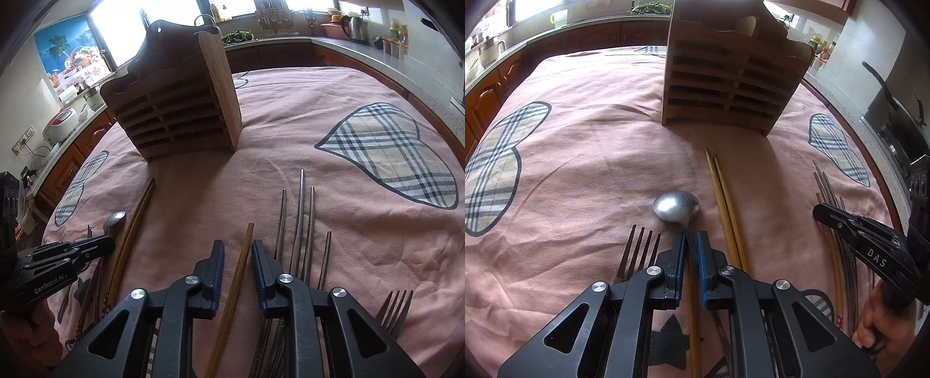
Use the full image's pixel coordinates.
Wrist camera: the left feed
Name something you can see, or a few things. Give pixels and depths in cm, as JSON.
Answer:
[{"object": "wooden chopstick", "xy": [242, 259], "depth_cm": 11.8}]

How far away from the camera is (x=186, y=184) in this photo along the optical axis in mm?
184

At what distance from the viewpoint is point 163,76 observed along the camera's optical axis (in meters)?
0.13

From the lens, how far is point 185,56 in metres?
0.12

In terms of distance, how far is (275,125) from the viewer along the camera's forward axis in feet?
0.70

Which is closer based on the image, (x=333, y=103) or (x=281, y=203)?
(x=281, y=203)

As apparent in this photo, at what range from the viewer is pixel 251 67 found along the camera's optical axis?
0.96 metres

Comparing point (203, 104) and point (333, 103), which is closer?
point (203, 104)

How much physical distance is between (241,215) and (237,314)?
0.08 m

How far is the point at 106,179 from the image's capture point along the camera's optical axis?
24.5cm

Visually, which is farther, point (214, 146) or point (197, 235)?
point (214, 146)

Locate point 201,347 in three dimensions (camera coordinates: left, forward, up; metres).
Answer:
(0.024, 0.089, -0.099)

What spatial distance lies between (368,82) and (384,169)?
30.2 centimetres

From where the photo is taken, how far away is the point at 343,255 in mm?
104

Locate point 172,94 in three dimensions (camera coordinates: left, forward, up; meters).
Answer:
(0.064, 0.148, 0.105)

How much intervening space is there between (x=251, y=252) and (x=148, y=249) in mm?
96

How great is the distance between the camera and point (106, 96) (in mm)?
150

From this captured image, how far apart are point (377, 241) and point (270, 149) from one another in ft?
0.46
